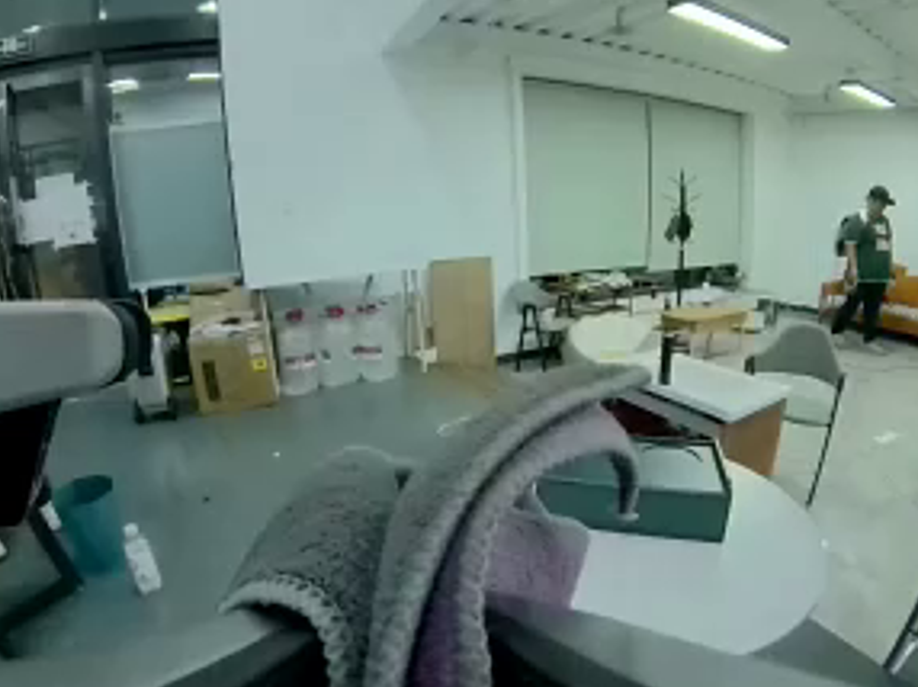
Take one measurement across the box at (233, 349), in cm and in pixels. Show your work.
Real span: about 48.1 cm
Edges: (191, 356), (270, 343)
Span in the image = sqrt((270 - 191)^2 + (356 - 343)^2) = 80 px
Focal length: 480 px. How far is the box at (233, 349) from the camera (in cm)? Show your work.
Distance = focal length * real span / span in the image = 480 * 48.1 / 80 = 288.6 cm
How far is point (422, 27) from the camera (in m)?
2.929
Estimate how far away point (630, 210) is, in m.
4.582
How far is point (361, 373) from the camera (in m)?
3.300
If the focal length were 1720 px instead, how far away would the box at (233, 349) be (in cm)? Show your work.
Distance = focal length * real span / span in the image = 1720 * 48.1 / 80 = 1034.2 cm
